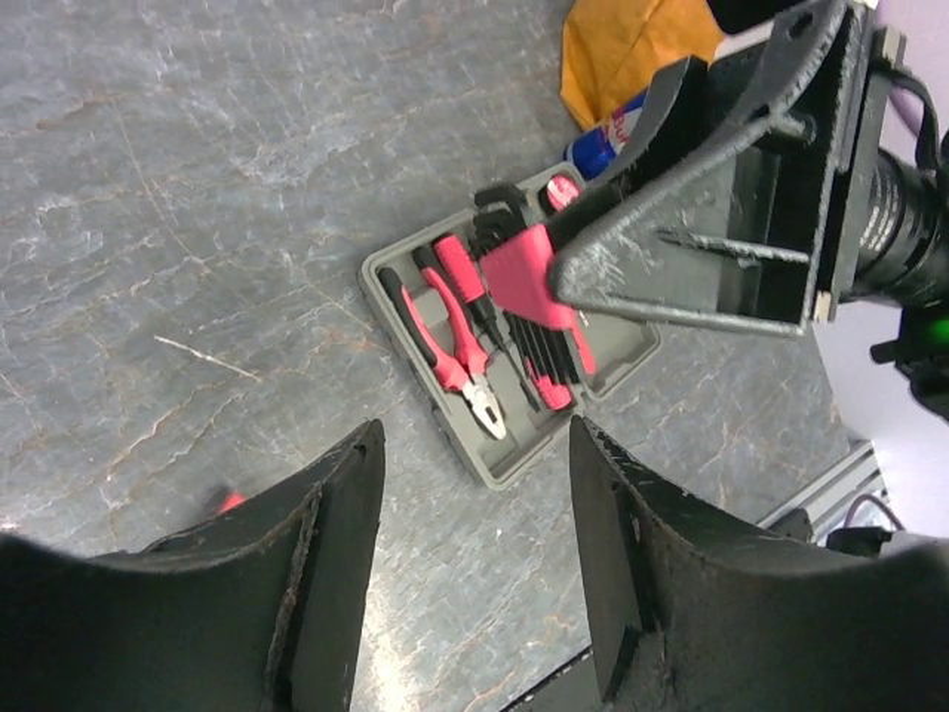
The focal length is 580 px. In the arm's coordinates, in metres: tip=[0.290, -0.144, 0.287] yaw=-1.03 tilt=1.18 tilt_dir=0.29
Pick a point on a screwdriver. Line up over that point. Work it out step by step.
Screwdriver: pixel (455, 260)
Going straight down, the gripper lands at: (263, 475)
Gap right in the image ≈ 0.126 m
Gap up in the image ≈ 0.168 m
Image right, in the arm's axes = (cos(yaw), sin(yaw)) = (cos(-1.03), sin(-1.03)) = (0.515, -0.857)
Image up, in the arm's axes = (-sin(yaw), cos(yaw)) = (0.857, 0.515)
Move = gap right × image right + gap up × image up = 0.126 × (0.515, -0.857) + 0.168 × (0.857, 0.515) = (0.209, -0.021) m
Goal = tip + move = (0.290, -0.144) + (0.209, -0.021) = (0.499, -0.165) m
Distance to move = √(0.209² + (-0.021)²) = 0.210 m
Lined up before moving (within 0.02 m)? 0.210 ≥ 0.02, so no
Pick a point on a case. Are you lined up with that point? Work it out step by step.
Case: pixel (620, 344)
Going straight down, the gripper lands at: (263, 475)
Gap right in the image ≈ 0.325 m
Gap up in the image ≈ 0.134 m
Image right, in the arm's axes = (cos(yaw), sin(yaw)) = (cos(-1.03), sin(-1.03)) = (0.515, -0.857)
Image up, in the arm's axes = (-sin(yaw), cos(yaw)) = (0.857, 0.515)
Move = gap right × image right + gap up × image up = 0.325 × (0.515, -0.857) + 0.134 × (0.857, 0.515) = (0.282, -0.210) m
Goal = tip + move = (0.290, -0.144) + (0.282, -0.210) = (0.572, -0.354) m
Distance to move = √(0.282² + (-0.210)²) = 0.352 m
Lined up (within 0.02 m)? 0.352 ≥ 0.02, so no
